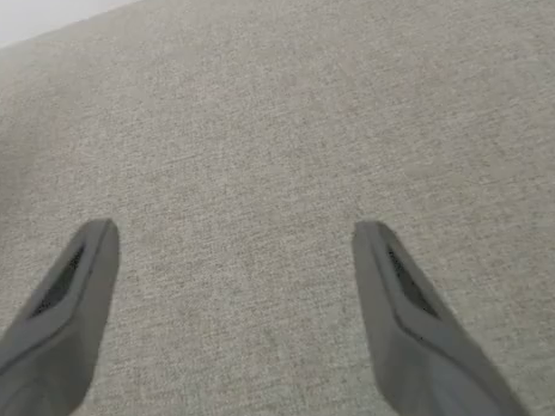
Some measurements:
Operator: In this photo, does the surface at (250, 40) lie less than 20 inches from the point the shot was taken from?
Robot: yes
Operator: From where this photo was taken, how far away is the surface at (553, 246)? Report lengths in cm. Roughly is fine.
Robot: Roughly 19 centimeters.
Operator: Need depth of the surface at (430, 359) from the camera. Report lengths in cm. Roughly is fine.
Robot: Estimated at 8 centimeters.
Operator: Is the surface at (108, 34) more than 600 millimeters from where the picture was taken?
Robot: no
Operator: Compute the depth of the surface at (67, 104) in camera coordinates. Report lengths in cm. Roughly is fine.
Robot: Maybe 31 centimeters.
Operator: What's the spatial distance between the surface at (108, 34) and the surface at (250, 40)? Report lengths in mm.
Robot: Straight line: 120 millimeters.
